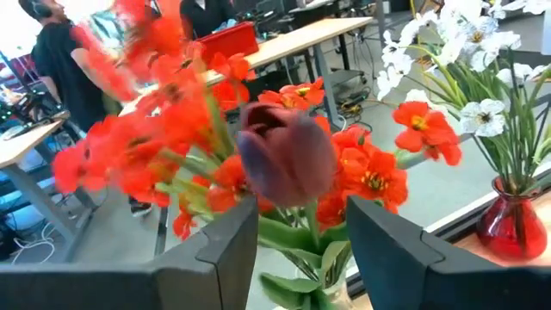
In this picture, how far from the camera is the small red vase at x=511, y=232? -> I'd say 33.1 centimetres.
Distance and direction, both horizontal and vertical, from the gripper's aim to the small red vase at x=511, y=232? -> Jog 27.0 centimetres right and 14.3 centimetres down.
